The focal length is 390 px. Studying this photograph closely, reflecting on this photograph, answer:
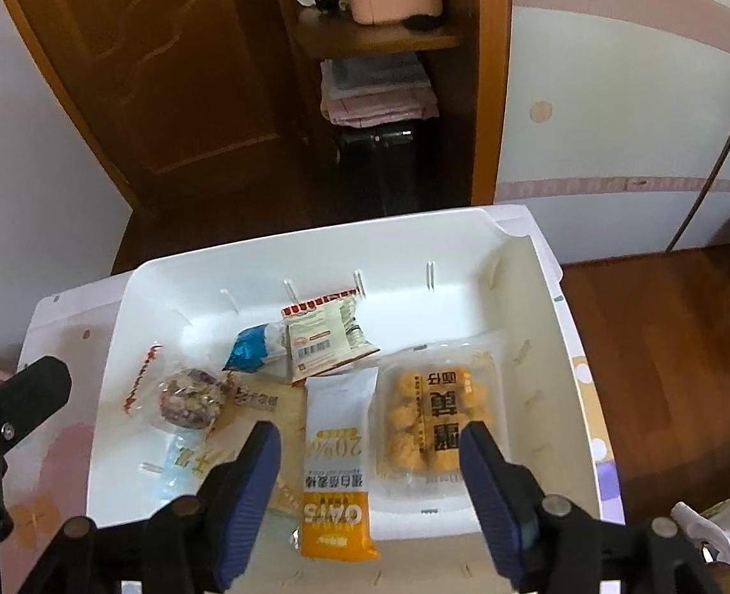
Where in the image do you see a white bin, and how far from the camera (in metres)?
[566,372], 0.199 metres

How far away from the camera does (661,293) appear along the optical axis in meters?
1.012

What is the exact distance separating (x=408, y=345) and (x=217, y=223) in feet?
4.272

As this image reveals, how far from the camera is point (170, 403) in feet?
0.833

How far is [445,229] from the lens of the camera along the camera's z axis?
0.279m

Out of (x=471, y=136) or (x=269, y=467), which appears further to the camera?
(x=471, y=136)

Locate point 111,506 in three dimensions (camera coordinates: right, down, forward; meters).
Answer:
(-0.180, 0.142, 0.201)

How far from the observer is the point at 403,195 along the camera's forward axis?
3.659 feet

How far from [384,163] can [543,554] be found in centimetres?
103.7

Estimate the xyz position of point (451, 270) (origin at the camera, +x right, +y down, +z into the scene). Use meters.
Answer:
(0.071, -0.022, 0.315)

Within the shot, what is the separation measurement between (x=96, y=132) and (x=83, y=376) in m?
1.268

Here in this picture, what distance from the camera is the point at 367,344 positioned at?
0.926ft

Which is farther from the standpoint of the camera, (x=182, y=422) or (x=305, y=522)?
(x=182, y=422)

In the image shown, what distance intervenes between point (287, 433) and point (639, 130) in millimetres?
925

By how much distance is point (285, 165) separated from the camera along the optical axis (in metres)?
1.446

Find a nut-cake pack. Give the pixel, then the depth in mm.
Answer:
(193, 398), 257 mm

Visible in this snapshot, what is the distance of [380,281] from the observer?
1.062 feet

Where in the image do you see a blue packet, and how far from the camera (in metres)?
(251, 348), 0.277 metres

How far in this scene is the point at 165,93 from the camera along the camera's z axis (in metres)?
1.084

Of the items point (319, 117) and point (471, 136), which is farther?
point (319, 117)

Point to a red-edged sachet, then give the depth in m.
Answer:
[322,334], 0.300 m
